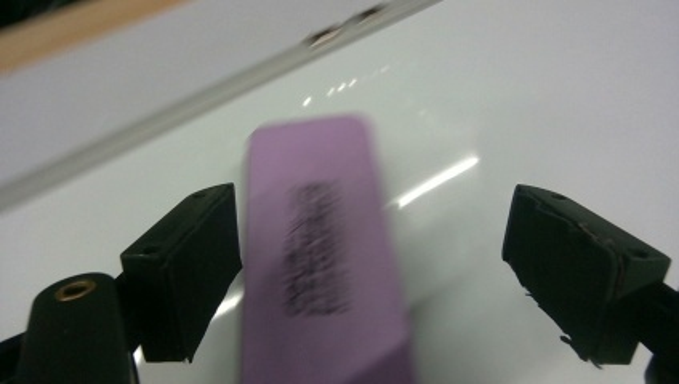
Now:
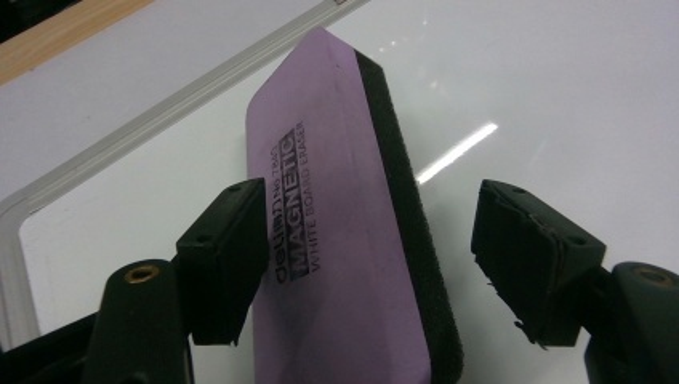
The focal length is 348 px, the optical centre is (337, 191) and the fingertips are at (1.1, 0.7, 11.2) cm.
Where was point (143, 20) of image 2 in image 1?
[130, 38]
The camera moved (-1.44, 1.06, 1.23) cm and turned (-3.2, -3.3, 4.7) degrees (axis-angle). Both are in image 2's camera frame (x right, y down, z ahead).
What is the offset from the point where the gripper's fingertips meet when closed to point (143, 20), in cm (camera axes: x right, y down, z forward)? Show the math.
In image 1: (130, 38)
Lens distortion: small, but the shift is too small to rely on once the turn is undone
Depth by eye ≈ 23.0 cm
Right of the camera ≈ -13.0 cm
Down from the camera ≈ -11.5 cm
Offset = (right, down, depth) - fingertips = (-13.0, -11.5, 23.0) - (1.1, 0.7, 11.2) = (-14.1, -12.2, 11.8) cm
If I closed now, would that point be between the fingertips? no
